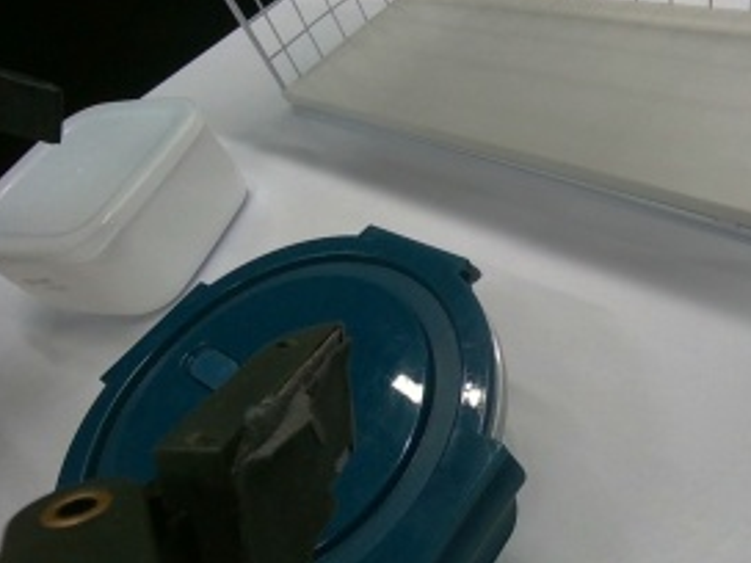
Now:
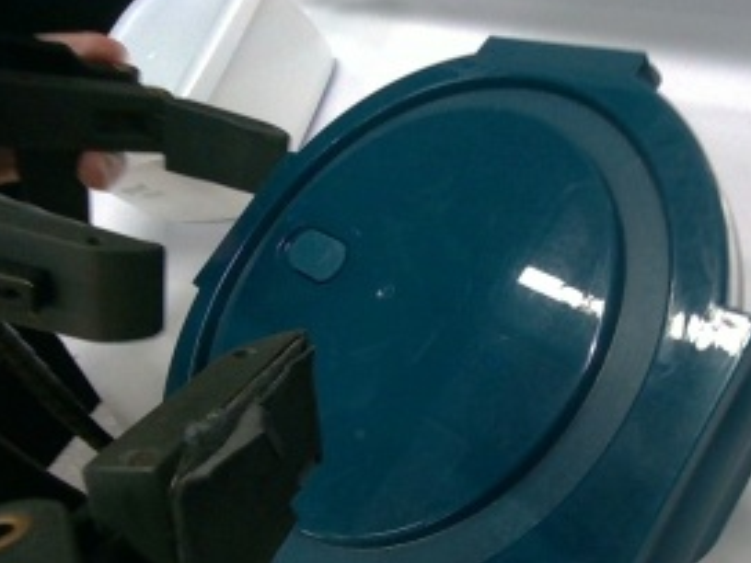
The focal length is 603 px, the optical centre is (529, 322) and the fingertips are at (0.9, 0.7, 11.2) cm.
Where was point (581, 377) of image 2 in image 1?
[397, 466]
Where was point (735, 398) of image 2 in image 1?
[482, 495]
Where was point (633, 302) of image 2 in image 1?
[433, 423]
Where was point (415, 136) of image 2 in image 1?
[303, 290]
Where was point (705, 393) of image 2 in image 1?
[463, 489]
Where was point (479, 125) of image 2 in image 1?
[349, 290]
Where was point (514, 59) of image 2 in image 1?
[383, 246]
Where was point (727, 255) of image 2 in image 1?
[493, 401]
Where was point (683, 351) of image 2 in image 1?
[455, 461]
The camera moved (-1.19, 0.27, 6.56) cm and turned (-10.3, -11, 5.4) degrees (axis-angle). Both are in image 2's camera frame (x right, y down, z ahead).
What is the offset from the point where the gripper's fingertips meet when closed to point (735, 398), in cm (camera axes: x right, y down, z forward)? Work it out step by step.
Same point in image 1: (482, 495)
Lens distortion: small
Without the rotation = (482, 495) rotated by (10.3, 11, -5.4) degrees = (609, 381)
Shift in x = 609 − 735 = -126 px
Pixels from centre = 609 − 529 = 80 px
Depth = (focal length × move right − pixels from centre × move ahead) ÷ shift = (603 × (-1.19) − 80 × 6.56) ÷ (-126) = (-717.57 − 524.8) ÷ (-126) = -1242.37 ÷ (-126) = 9.9 cm
Right of the camera = (x − centre x) × depth ÷ focal length = (735 − 529) × 9.9 ÷ 603 = 3.4 cm
Down from the camera = (y − centre y) × depth ÷ focal length = (398 − 322) × 9.9 ÷ 603 = 1.2 cm
Offset = (right, down, depth) − fingertips = (3.4, 1.2, 9.9) − (0.9, 0.7, 11.2) = (2.5, 0.5, -1.3) cm
Between the fingers? maybe
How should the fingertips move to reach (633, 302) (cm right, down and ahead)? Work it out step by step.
Same point in image 1: (433, 423)
Lens distortion: small
Without the rotation = (433, 423) rotated by (10.3, 11, -5.4) degrees = (555, 316)
Shift in x = 555 − 633 = -78 px
Pixels from centre = 555 − 529 = 26 px
Depth = (focal length × move right − pixels from centre × move ahead) ÷ shift = (603 × (-1.19) − 26 × 6.56) ÷ (-78) = (-717.57 − 170.56) ÷ (-78) = -888.13 ÷ (-78) = 11.4 cm
Right of the camera = (x − centre x) × depth ÷ focal length = (633 − 529) × 11.4 ÷ 603 = 2.0 cm
Down from the camera = (y − centre y) × depth ÷ focal length = (302 − 322) × 11.4 ÷ 603 = -0.4 cm
Offset = (right, down, depth) − fingertips = (2.0, -0.4, 11.4) − (0.9, 0.7, 11.2) = (1.1, -1.1, 0.2) cm
Between the fingers? yes
